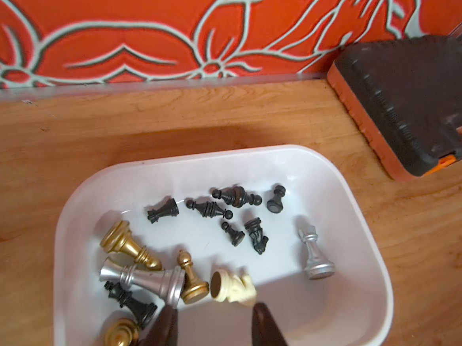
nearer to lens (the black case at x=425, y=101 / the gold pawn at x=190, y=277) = the gold pawn
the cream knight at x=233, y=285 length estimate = 4.3 centimetres
